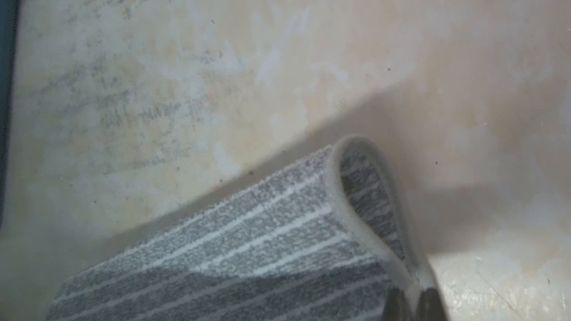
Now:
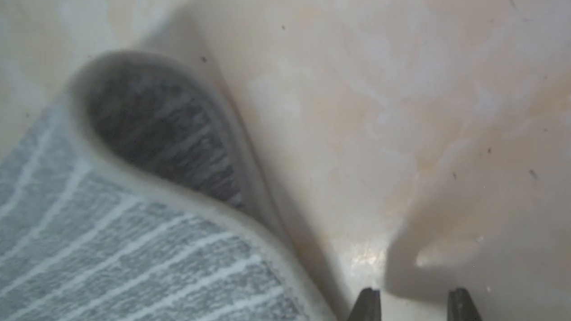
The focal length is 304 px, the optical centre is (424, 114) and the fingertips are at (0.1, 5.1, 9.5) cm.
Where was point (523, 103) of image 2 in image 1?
out of view
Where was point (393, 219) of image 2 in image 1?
[499, 303]
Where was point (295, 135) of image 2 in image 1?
[433, 233]
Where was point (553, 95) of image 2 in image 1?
out of view
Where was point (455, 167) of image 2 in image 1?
[550, 276]
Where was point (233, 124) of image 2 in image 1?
[404, 211]
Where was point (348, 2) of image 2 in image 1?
[486, 157]
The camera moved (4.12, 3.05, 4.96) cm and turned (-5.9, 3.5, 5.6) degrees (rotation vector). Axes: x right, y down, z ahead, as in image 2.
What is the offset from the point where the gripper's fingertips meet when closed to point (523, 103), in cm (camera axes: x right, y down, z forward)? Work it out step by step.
In image 1: out of view, so can't triangulate
Estimated depth: about 7.9 cm
Right of the camera = (x - centre x) * depth / focal length = (523 - 424) * 7.9 / 304 = 2.6 cm
Down from the camera = (y - centre y) * depth / focal length = (103 - 114) * 7.9 / 304 = -0.3 cm
Offset = (right, down, depth) - fingertips = (2.6, -0.3, 7.9) - (0.1, 5.1, 9.5) = (2.5, -5.4, -1.6) cm
Between the fingers? no
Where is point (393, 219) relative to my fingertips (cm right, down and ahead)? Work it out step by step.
In image 1: (499, 303)
Lens distortion: small
With the camera's turn undone = (499, 303) rotated by (5.9, -3.5, -5.6) degrees = (491, 253)
Shift in x = 491 - 393 = 98 px
Pixels from centre = 491 - 424 = 67 px
Depth = (focal length * move right - pixels from centre * move ahead) / shift = (304 * 4.12 - 67 * 4.96) / 98 = (1252.48 - 332.32) / 98 = 920.16 / 98 = 9.4 cm
Right of the camera: about -1.0 cm
Down from the camera: about 3.0 cm
Offset = (right, down, depth) - fingertips = (-1.0, 3.0, 9.4) - (0.1, 5.1, 9.5) = (-1.1, -2.1, -0.1) cm
Between the fingers? no
